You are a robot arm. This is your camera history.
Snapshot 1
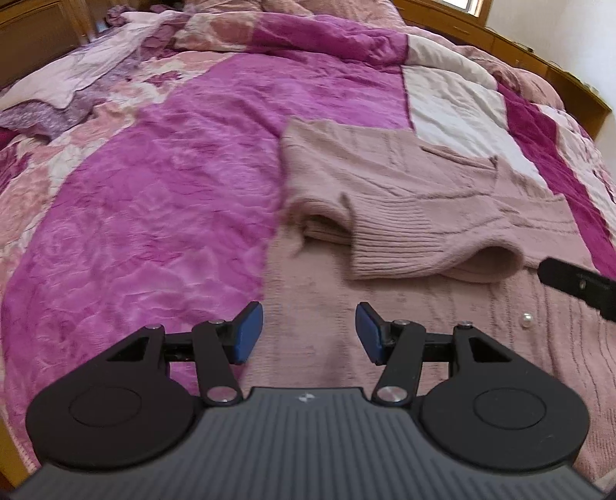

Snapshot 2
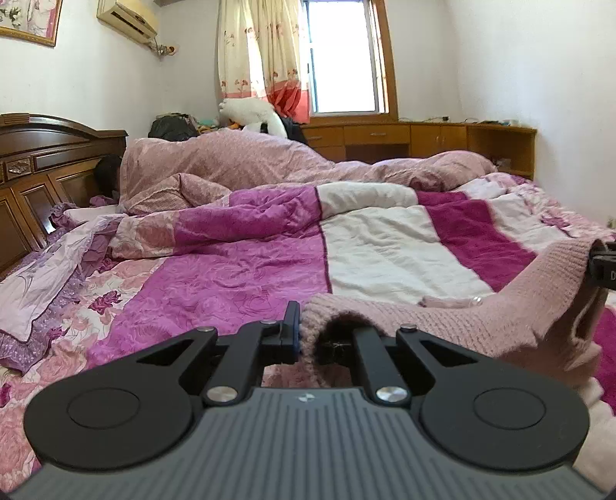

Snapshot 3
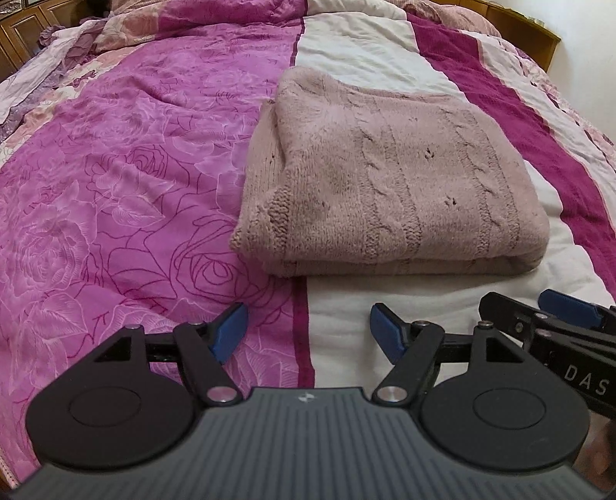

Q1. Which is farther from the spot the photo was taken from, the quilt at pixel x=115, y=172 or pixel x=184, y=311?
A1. the quilt at pixel x=115, y=172

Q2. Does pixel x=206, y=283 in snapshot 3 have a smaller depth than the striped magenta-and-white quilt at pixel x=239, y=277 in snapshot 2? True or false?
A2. true

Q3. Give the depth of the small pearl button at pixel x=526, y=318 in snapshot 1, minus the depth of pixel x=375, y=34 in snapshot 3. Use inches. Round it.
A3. -13 in

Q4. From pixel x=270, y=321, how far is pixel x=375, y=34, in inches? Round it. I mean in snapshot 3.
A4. approx. 26 in

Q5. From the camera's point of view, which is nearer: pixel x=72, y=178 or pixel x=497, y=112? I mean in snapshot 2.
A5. pixel x=72, y=178

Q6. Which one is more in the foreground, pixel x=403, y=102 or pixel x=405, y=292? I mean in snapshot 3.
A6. pixel x=405, y=292

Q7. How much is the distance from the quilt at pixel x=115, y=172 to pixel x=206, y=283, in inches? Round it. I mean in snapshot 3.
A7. approx. 6 in

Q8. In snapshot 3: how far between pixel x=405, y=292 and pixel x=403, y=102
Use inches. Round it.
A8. approx. 7 in

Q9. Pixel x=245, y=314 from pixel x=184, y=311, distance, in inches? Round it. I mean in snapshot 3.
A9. approx. 2 in

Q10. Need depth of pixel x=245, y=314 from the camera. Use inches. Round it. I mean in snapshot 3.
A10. approx. 5 in

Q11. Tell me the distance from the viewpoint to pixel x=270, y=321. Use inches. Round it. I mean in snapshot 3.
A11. approx. 6 in

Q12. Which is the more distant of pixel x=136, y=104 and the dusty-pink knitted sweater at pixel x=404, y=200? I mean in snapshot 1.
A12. pixel x=136, y=104

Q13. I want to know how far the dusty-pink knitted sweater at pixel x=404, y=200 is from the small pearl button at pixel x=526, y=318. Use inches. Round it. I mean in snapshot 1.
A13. approx. 6 in

